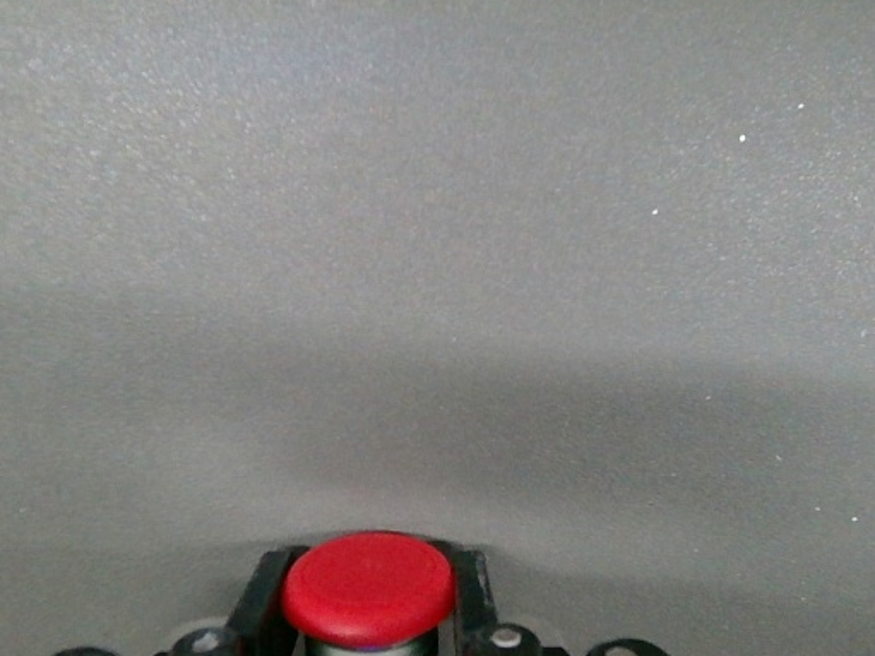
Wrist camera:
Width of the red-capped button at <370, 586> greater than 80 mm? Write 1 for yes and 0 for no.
0
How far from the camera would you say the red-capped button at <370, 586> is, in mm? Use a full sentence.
From the viewpoint of this photo, the red-capped button at <370, 586> is 140 mm away.
